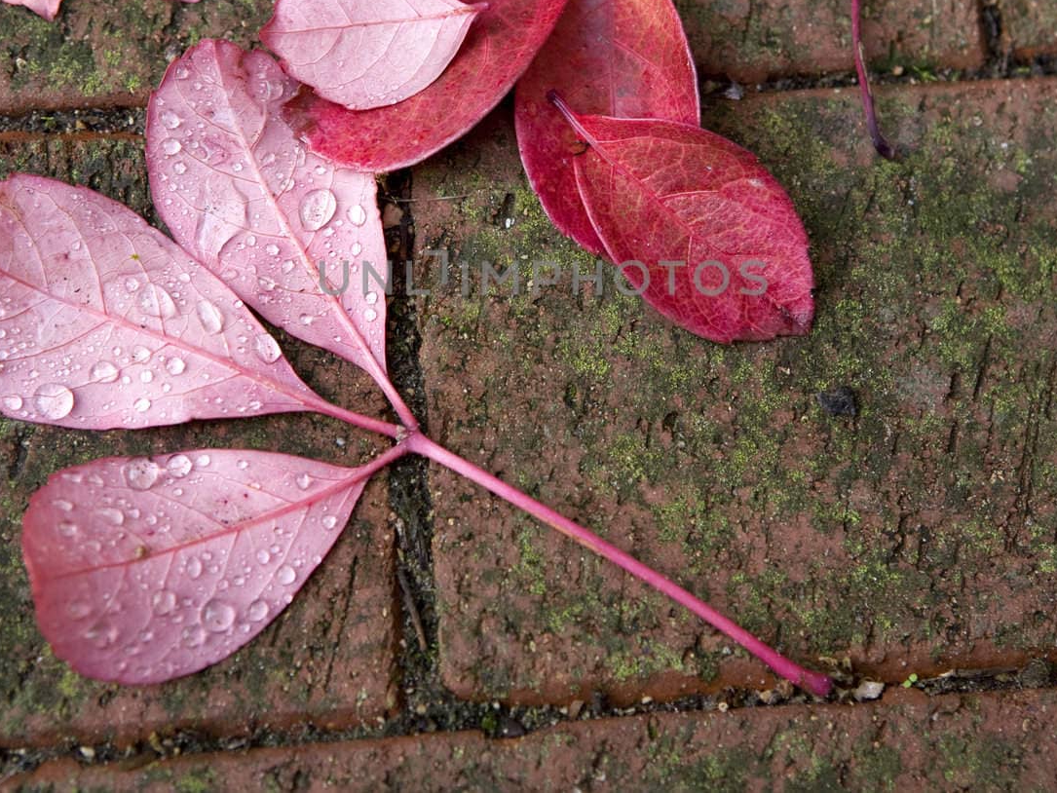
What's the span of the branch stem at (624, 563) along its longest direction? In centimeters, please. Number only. 8.0
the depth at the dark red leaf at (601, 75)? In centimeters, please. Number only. 25.0
